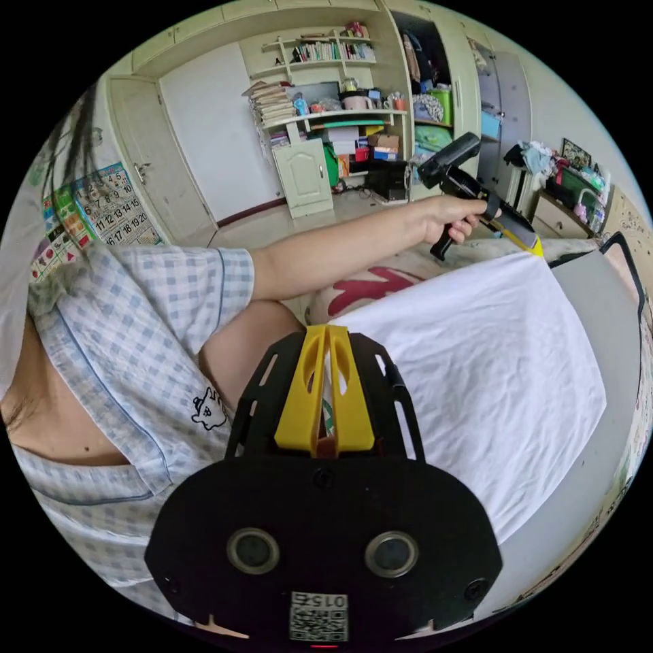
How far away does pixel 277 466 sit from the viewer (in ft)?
0.15

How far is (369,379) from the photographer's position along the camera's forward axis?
3.23 inches

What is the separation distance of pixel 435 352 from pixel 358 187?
246.6cm

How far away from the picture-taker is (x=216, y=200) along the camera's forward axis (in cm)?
179.8

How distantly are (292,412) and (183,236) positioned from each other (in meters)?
2.09

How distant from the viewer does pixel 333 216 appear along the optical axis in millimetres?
1582

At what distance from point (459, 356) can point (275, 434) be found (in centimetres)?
21.0

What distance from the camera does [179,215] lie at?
51.14 inches

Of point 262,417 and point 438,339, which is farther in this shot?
point 438,339

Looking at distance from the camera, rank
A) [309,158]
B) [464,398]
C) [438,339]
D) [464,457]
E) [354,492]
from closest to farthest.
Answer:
[354,492]
[464,457]
[464,398]
[438,339]
[309,158]

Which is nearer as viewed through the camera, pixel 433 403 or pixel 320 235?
pixel 433 403

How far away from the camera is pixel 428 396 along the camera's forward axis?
17.0 cm

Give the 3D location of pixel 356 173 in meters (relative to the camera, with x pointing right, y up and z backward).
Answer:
(0.324, 1.746, -1.678)

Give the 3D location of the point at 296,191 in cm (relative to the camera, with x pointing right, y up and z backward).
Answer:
(-28.5, 130.6, -149.9)

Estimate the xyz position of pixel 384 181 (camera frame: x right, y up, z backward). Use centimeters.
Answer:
(57.3, 148.2, -150.1)

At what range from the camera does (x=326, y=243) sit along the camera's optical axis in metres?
0.23

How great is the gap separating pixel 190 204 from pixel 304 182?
1.27m

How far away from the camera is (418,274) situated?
27.5 cm

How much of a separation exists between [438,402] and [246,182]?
2.62 m

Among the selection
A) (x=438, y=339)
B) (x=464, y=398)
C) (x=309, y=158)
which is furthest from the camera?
(x=309, y=158)

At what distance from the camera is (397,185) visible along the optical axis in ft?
4.75

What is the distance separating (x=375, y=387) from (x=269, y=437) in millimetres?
47

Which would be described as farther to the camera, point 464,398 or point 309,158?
point 309,158
